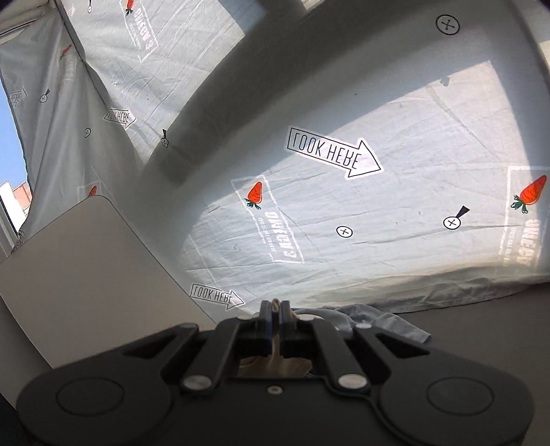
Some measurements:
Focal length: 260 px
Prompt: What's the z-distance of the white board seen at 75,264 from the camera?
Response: About 18.9 inches from the camera.

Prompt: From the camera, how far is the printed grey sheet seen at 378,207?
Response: Roughly 15.7 inches from the viewpoint.

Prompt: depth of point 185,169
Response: Estimated at 22.5 inches.

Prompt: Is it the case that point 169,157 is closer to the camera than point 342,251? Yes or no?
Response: no

